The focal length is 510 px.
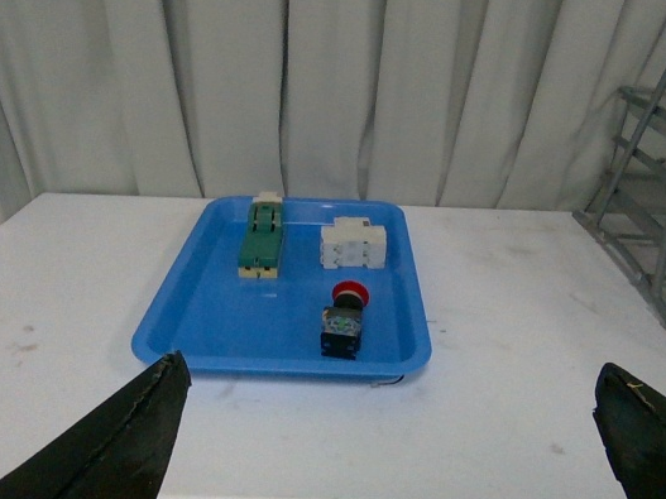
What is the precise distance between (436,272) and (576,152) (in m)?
0.28

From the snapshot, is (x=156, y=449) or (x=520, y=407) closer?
(x=156, y=449)

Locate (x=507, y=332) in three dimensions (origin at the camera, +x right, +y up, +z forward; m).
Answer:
(0.179, -0.085, 0.513)

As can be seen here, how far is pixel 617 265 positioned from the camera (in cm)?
62.5

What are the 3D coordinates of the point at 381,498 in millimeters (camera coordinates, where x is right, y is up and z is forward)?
(34, -176, 354)

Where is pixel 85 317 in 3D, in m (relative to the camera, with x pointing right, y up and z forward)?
(-0.256, -0.070, 0.520)

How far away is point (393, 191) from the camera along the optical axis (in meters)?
0.74

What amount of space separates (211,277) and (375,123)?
292 millimetres

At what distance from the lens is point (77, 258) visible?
61.7 centimetres

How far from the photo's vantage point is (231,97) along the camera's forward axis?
655 millimetres

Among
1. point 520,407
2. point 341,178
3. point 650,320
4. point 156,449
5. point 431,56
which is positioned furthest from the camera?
point 341,178

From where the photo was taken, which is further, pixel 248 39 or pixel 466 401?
pixel 248 39

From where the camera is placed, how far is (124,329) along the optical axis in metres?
0.51

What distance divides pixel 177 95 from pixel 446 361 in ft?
1.56

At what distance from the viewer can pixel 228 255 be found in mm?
623

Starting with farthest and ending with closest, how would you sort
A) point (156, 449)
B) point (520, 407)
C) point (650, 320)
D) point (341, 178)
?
point (341, 178) > point (650, 320) > point (520, 407) > point (156, 449)

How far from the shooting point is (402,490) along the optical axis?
1.179ft

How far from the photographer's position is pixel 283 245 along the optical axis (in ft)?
2.09

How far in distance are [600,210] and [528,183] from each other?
0.10 meters

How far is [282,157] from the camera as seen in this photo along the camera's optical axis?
0.72 metres

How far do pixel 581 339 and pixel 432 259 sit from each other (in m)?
0.20

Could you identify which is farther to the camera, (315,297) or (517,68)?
(517,68)

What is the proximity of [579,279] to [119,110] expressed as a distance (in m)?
0.63
